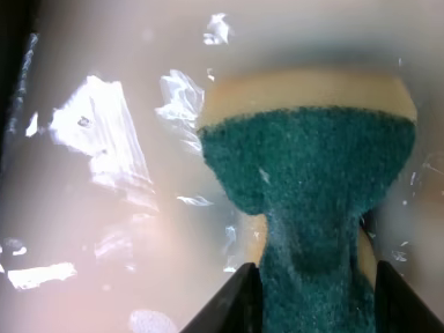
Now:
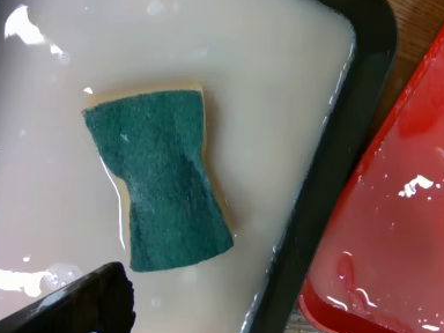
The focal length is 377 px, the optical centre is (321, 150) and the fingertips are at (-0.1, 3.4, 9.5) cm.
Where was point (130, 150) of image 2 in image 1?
[272, 196]
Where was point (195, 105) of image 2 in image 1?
[395, 150]
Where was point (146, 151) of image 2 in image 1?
[295, 209]
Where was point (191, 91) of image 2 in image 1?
[396, 119]
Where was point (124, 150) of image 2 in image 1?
[264, 192]
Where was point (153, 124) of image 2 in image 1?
[315, 168]
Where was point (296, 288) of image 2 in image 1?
out of view
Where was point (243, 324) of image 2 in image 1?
out of view
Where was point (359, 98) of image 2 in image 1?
out of view
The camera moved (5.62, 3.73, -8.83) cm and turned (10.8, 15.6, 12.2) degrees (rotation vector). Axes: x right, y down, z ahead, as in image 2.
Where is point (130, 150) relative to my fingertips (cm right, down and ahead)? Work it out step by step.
In image 1: (272, 196)
Lens distortion: small
Without the rotation = (272, 196) rotated by (-10.8, -15.6, -12.2) degrees = (177, 300)
Disparity in y = 300 − 150 = 150 px
Pixels from centre = 300 − 150 = 150 px
Depth = (focal length × move down − pixels from centre × move ahead) / disparity = (377 × 3.73 − 150 × (-8.83)) / 150 = (1406.21 − (-1324.5)) / 150 = 2730.71 / 150 = 18.2 cm
Right of the camera = (x − centre x) × depth / focal length = (130 − 321) × 18.2 / 377 = -9.2 cm
Down from the camera = (y − centre y) × depth / focal length = (150 − 150) × 18.2 / 377 = 0.0 cm
Offset = (right, down, depth) − fingertips = (-9.2, 0.0, 18.2) − (-0.1, 3.4, 9.5) = (-9.1, -3.4, 8.7) cm
Would closing now pinch that exact spot? no
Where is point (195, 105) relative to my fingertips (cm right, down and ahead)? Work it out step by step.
In image 1: (395, 150)
Lens distortion: small
Without the rotation = (395, 150) rotated by (-10.8, -15.6, -12.2) degrees = (298, 216)
Disparity in y = 216 − 105 = 111 px
Pixels from centre = 216 − 150 = 66 px
Depth = (focal length × move down − pixels from centre × move ahead) / disparity = (377 × 3.73 − 66 × (-8.83)) / 111 = (1406.21 − (-582.78)) / 111 = 1988.99 / 111 = 17.9 cm
Right of the camera = (x − centre x) × depth / focal length = (195 − 321) × 17.9 / 377 = -6.0 cm
Down from the camera = (y − centre y) × depth / focal length = (105 − 150) × 17.9 / 377 = -2.1 cm
Offset = (right, down, depth) − fingertips = (-6.0, -2.1, 17.9) − (-0.1, 3.4, 9.5) = (-5.9, -5.5, 8.4) cm
Would closing now pinch that exact spot? no
